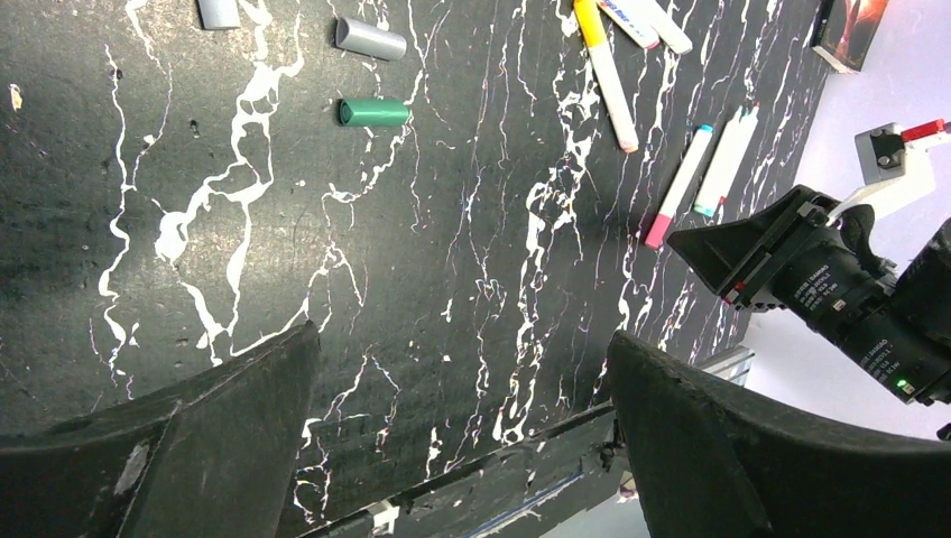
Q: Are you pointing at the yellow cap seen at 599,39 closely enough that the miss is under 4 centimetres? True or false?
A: false
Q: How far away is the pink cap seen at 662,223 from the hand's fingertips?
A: approx. 35.6 centimetres
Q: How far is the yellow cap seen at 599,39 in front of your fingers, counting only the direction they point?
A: approx. 23.3 centimetres
